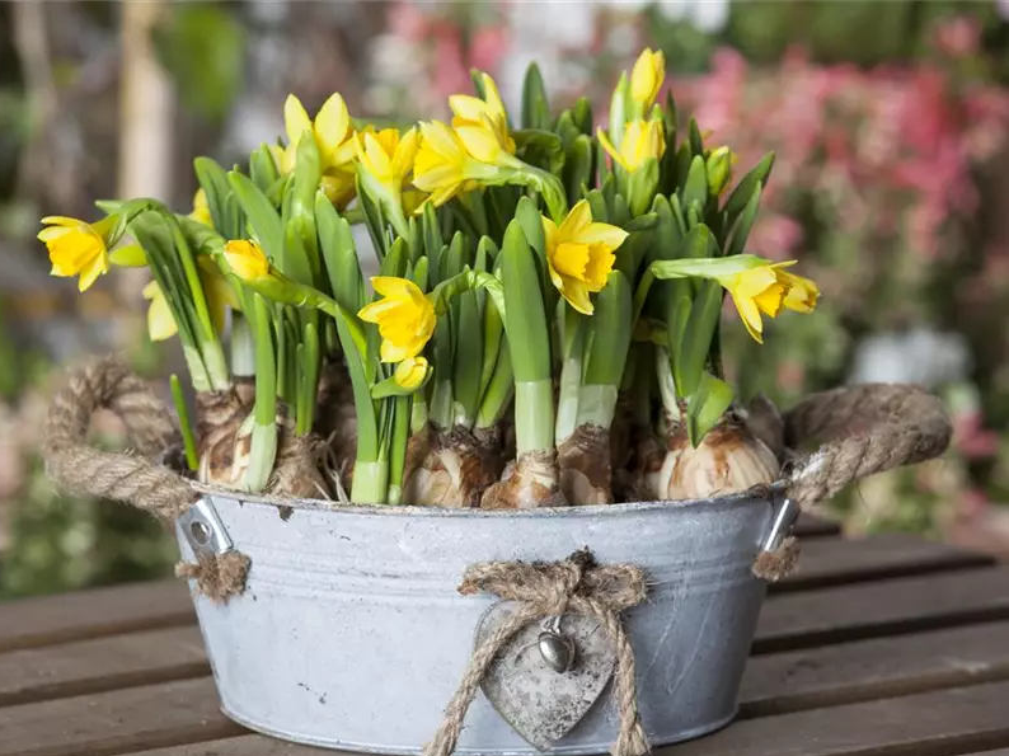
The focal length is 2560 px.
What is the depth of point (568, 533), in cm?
114.1
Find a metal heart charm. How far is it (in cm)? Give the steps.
Position in the image: (541, 677)
Edges: (494, 708), (604, 633)
Size in the image = sqrt((604 - 494)^2 + (708 - 633)^2) = 133 px
Physical size: about 6.0 cm
Depth = focal length * physical size / size in the image = 2560 * 6.0 / 133 = 115.5 cm
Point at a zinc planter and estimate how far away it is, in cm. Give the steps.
Position in the image: (413, 629)
Edges: (70, 489), (941, 451)
Size in the image = sqrt((941 - 70)^2 + (489 - 451)^2) = 872 px
Physical size: about 40.0 cm
Depth = focal length * physical size / size in the image = 2560 * 40.0 / 872 = 117.4 cm
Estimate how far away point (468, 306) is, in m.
1.155
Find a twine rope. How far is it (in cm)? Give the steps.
Position in the image: (552, 601)
Edges: (425, 751), (641, 571)
Size in the image = sqrt((641 - 425)^2 + (751 - 571)^2) = 281 px
Physical size: about 12.5 cm
Depth = focal length * physical size / size in the image = 2560 * 12.5 / 281 = 113.9 cm
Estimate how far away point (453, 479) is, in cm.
116.8
